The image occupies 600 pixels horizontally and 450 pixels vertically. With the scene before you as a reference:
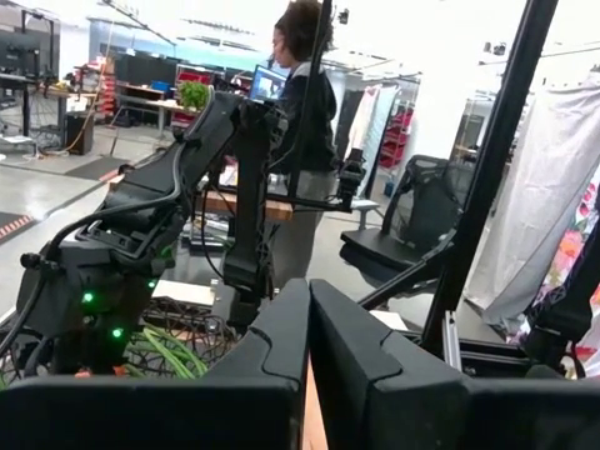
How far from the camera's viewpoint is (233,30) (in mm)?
5122

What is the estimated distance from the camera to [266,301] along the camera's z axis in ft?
2.433

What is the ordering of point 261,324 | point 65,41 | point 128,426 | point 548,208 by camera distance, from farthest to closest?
point 65,41
point 548,208
point 261,324
point 128,426

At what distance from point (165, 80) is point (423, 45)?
334.4 centimetres

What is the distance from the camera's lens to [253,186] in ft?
2.093

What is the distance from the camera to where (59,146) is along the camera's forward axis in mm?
5224

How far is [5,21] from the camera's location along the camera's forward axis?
15.563ft

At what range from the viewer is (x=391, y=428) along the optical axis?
0.051 meters

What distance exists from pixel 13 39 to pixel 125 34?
4.302ft

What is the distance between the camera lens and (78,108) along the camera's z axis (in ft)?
17.388

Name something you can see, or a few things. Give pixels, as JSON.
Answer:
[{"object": "person", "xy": [299, 113]}]

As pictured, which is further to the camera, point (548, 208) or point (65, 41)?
point (65, 41)

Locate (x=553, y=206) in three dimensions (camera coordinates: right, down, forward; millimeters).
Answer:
(1682, -120, 2773)

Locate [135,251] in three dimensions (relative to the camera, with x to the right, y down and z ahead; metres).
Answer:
(-0.157, 0.026, 0.377)

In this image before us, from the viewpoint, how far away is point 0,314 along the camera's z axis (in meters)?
1.996

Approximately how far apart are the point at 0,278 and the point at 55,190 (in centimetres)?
187.7

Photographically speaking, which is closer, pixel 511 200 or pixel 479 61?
pixel 511 200

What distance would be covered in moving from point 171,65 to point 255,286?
5282mm
